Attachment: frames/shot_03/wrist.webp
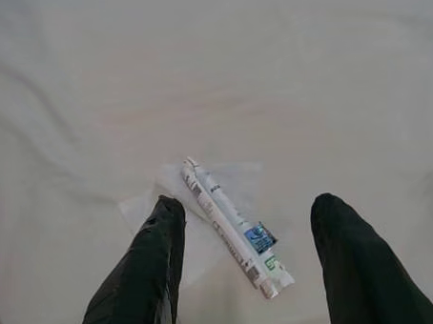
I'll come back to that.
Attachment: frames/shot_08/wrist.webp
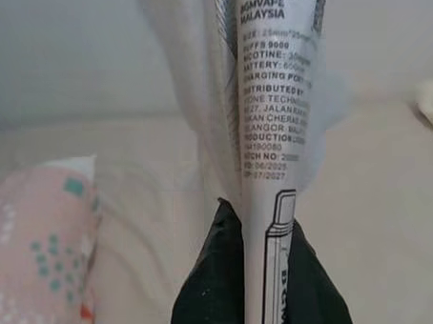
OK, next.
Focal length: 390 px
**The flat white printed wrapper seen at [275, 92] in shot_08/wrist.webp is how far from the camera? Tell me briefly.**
It's roughly 63 millimetres from the lens.

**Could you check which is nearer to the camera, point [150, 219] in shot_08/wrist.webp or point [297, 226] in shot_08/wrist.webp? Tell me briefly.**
I'd say point [297, 226] in shot_08/wrist.webp.

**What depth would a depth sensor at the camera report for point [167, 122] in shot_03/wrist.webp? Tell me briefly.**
421 millimetres or so.

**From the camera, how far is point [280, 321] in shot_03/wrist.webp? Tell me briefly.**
Estimated at 312 millimetres.

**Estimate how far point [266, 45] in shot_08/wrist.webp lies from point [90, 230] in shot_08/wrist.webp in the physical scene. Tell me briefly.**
About 629 millimetres.

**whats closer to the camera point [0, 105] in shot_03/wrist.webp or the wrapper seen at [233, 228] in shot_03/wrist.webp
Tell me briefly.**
Looks like the wrapper seen at [233, 228] in shot_03/wrist.webp.

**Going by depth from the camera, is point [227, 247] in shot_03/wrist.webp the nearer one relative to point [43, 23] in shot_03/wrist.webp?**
yes

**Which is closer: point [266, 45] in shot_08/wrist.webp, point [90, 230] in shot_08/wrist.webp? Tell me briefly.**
Pretty sure it's point [266, 45] in shot_08/wrist.webp.

